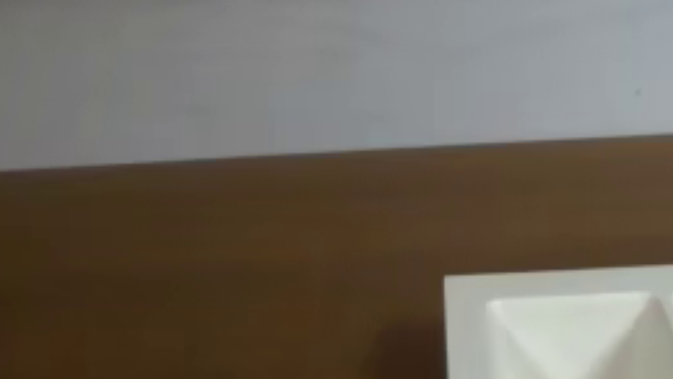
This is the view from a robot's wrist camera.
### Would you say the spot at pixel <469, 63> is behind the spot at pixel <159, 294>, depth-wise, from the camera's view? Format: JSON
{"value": true}

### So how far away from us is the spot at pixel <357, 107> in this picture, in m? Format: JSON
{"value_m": 0.619}

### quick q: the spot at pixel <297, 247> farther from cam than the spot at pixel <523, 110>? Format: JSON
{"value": false}

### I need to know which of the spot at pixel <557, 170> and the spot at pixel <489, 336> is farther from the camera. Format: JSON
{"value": "spot at pixel <557, 170>"}

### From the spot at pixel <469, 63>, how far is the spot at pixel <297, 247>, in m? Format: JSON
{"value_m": 0.190}

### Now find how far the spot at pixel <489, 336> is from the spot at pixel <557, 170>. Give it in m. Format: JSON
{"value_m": 0.265}

